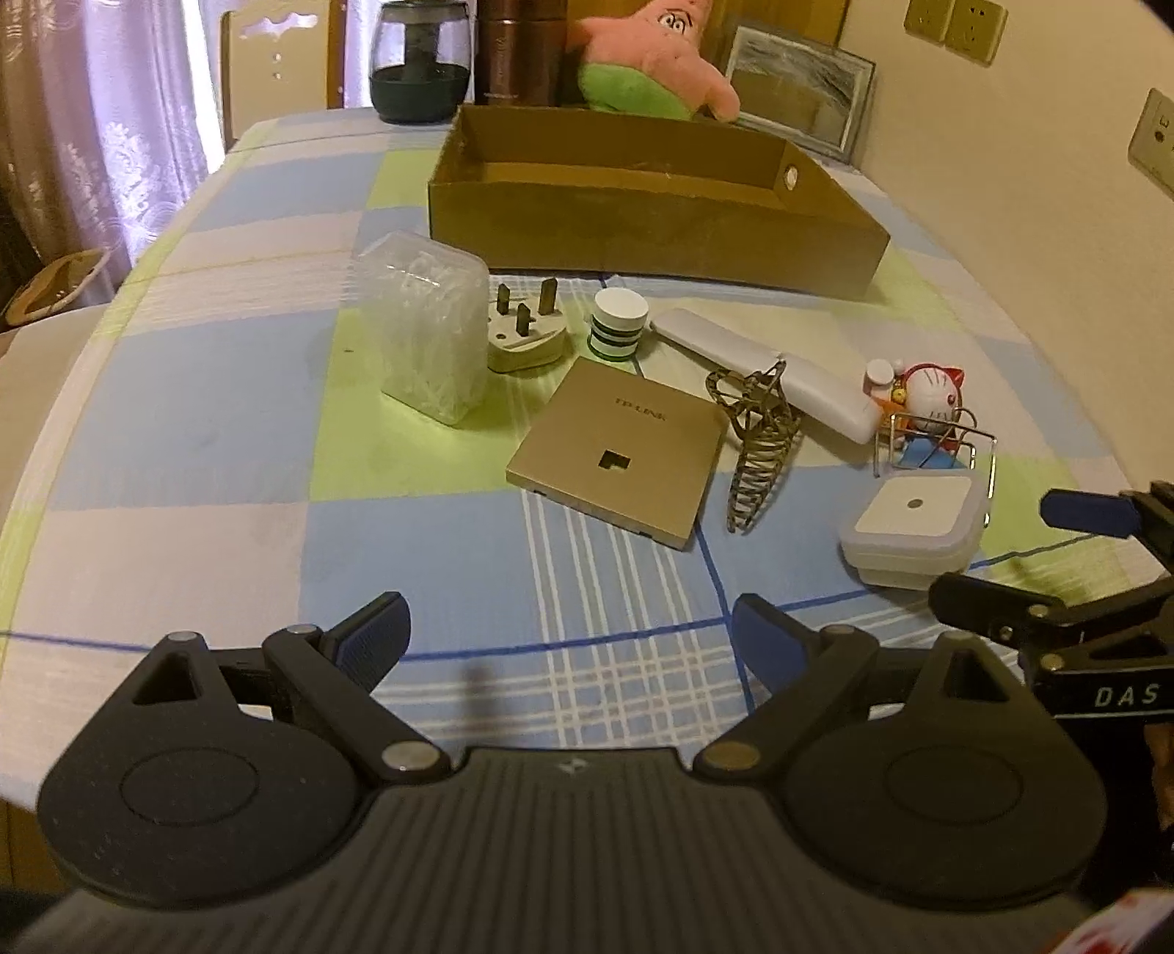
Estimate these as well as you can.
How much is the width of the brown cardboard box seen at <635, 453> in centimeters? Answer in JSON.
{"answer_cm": 8.5}
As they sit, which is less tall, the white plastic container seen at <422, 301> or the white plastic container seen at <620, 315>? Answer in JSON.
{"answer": "white plastic container seen at <620, 315>"}
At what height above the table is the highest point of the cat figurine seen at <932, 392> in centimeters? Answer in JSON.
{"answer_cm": 4.6}
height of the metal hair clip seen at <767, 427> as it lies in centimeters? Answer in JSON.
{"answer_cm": 3.5}
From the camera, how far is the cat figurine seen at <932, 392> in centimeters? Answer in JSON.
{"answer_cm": 26.2}
